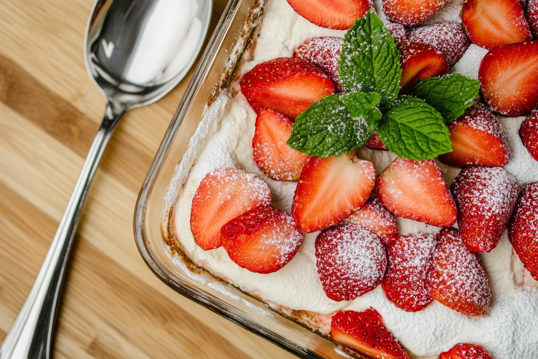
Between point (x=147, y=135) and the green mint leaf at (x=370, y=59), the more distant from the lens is point (x=147, y=135).
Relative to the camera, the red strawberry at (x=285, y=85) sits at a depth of 22.4 cm.
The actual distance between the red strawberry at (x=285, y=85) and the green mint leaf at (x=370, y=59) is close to 3.7 cm.
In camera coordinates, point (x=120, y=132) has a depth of 26.4 cm.
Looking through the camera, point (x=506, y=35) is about 23.7 cm away.
